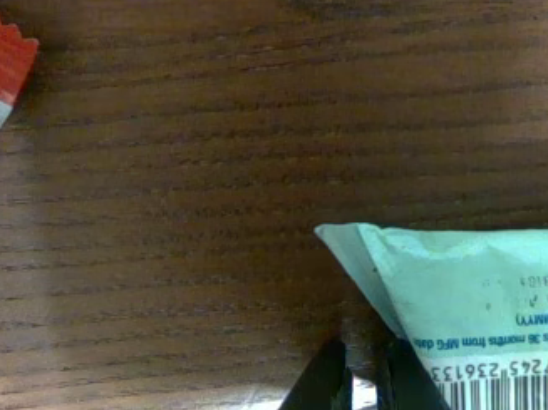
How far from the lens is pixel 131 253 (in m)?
0.091

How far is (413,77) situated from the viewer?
81 mm

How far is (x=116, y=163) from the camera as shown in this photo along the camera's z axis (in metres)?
0.087

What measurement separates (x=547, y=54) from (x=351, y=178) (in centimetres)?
3.7

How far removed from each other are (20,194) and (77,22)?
2.7 cm

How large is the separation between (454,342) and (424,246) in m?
0.014

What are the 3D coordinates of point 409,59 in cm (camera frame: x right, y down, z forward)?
(2.1, -2.2, 8.1)

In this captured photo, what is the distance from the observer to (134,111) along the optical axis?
0.276 feet

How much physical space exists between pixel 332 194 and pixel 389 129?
0.014 metres

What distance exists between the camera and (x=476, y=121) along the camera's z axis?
8.3cm

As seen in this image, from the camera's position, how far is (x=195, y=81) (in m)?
0.083

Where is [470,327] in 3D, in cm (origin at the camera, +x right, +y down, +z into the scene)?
(2.8, 1.7, 7.5)

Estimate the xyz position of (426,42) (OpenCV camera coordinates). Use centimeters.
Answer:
(2.3, -2.5, 8.0)

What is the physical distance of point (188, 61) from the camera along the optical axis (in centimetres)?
8.2

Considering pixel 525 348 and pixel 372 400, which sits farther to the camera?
pixel 372 400

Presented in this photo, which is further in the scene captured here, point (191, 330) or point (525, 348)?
point (191, 330)

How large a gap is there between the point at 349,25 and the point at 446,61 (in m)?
0.016

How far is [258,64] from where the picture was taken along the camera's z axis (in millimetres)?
81

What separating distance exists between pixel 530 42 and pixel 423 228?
34 mm

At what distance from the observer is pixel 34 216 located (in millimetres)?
89
